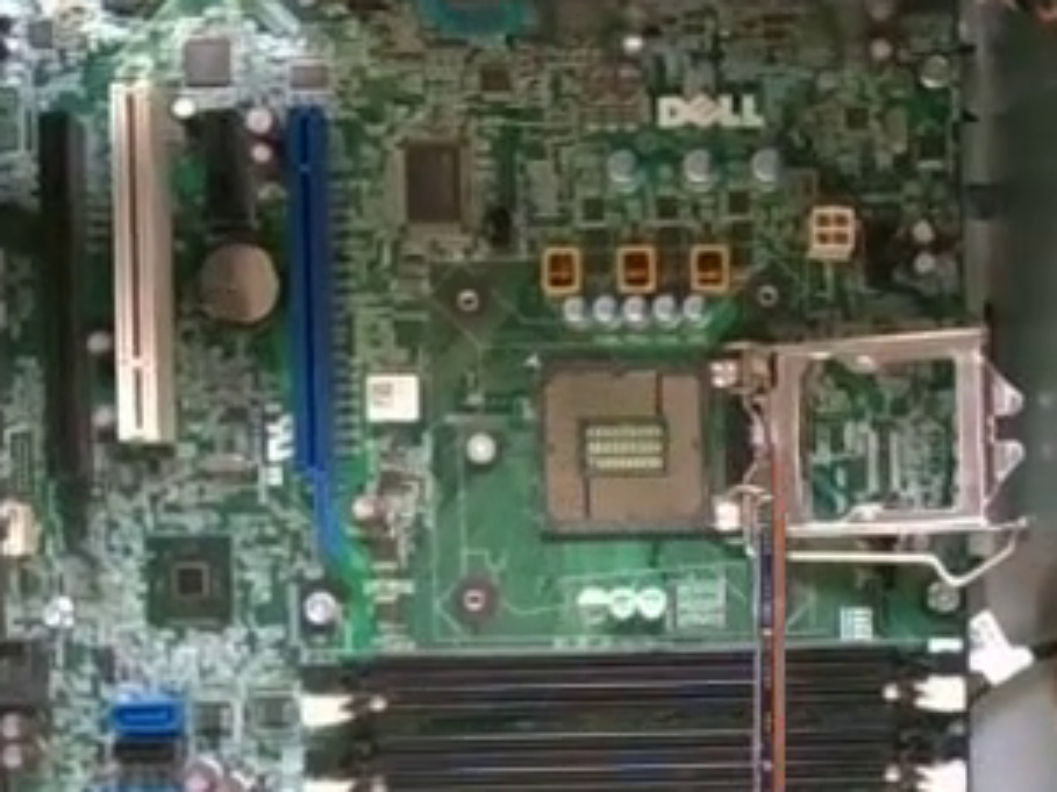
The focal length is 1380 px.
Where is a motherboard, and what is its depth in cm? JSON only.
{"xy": [413, 305], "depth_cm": 34.7}
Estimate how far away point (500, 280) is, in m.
0.35
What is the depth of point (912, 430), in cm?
34.9
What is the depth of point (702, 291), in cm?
34.7
